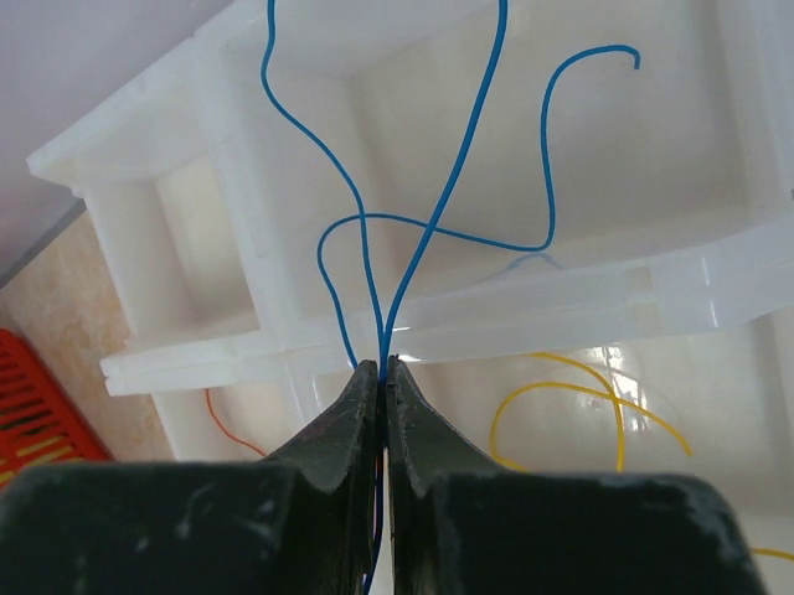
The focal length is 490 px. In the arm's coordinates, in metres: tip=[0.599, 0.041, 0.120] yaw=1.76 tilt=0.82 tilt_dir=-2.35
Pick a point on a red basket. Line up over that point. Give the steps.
Red basket: at (42, 430)
Where the gripper would land: (409, 353)
Error right in the picture ≈ -0.390 m
Error up in the picture ≈ -0.156 m
Picture right, in the arm's axes = (cos(yaw), sin(yaw)) = (cos(1.76), sin(1.76)) = (-0.188, 0.982)
Picture up, in the arm's axes = (-sin(yaw), cos(yaw)) = (-0.982, -0.188)
Move = error right × picture right + error up × picture up = -0.390 × (-0.188, 0.982) + (-0.156) × (-0.982, -0.188) = (0.227, -0.354) m
Target = tip + move = (0.599, 0.041) + (0.227, -0.354) = (0.826, -0.313) m
Distance to move = √(0.227² + (-0.354)²) = 0.421 m
Lined up before moving (within 0.02 m)? 0.421 ≥ 0.02, so no
